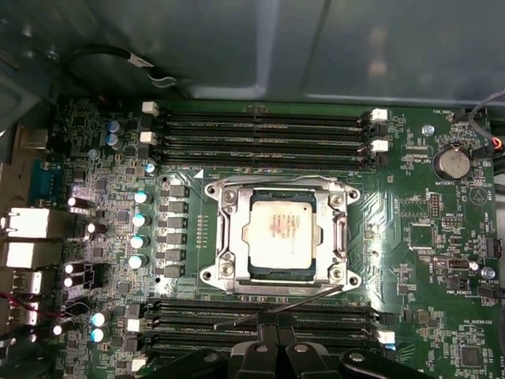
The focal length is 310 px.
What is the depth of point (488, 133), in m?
0.20
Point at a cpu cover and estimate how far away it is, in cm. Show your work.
Location: (227, 238)
Endpoints: (217, 235), (347, 235)
Size in pixels = 347 - 217 = 130 px
True size ≈ 8.3 cm
Distance = focal length · true size / size in pixels = 310 · 8.3 / 130 = 19.8 cm
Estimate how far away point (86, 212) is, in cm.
20.7
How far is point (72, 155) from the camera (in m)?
0.21
